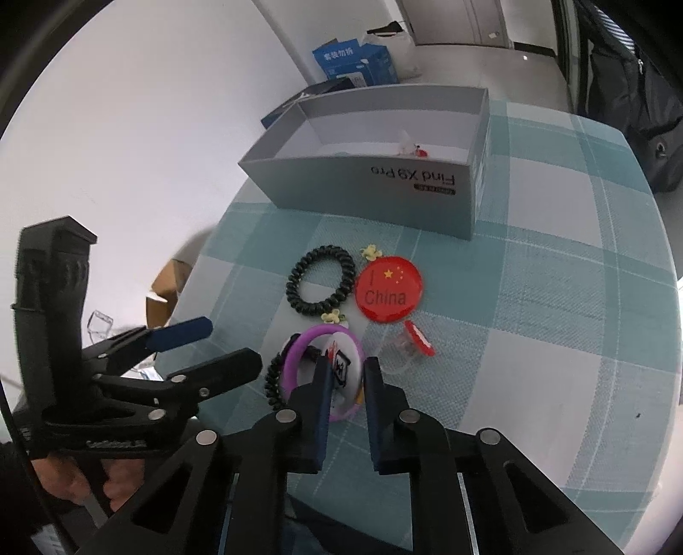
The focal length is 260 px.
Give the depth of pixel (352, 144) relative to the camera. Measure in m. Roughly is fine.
0.23

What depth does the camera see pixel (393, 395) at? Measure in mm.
90

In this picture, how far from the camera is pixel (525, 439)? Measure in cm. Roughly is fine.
10

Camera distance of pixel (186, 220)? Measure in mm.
799

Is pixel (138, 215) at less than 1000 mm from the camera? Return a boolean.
true

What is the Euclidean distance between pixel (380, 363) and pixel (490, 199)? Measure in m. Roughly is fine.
0.13

